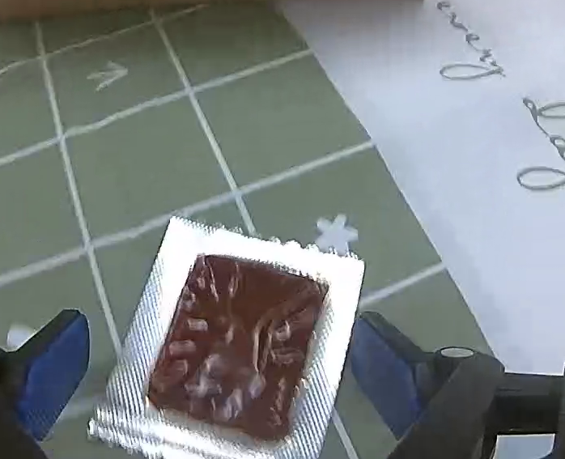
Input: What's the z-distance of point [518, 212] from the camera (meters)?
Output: around 0.188 meters
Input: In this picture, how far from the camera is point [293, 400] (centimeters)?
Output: around 16.1 centimeters
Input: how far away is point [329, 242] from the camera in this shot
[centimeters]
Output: around 18.5 centimeters
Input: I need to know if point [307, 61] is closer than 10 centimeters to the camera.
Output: no
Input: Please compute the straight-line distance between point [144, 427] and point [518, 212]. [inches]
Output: around 5.2 inches
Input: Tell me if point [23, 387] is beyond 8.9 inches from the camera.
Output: no
